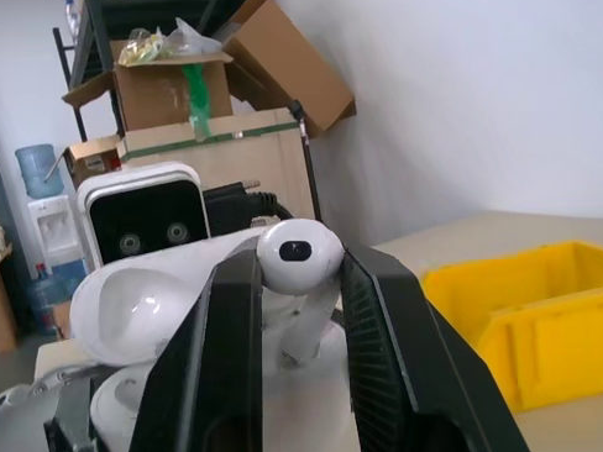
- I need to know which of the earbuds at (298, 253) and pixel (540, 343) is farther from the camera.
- Pixel (540, 343).
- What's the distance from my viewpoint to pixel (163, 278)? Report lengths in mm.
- About 160mm.
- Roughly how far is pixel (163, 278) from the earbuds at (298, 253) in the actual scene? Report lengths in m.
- About 0.081m.
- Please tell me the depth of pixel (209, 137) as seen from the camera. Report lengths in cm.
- About 98.9cm.
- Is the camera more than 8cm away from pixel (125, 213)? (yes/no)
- Yes.
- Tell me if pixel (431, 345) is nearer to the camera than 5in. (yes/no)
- Yes.
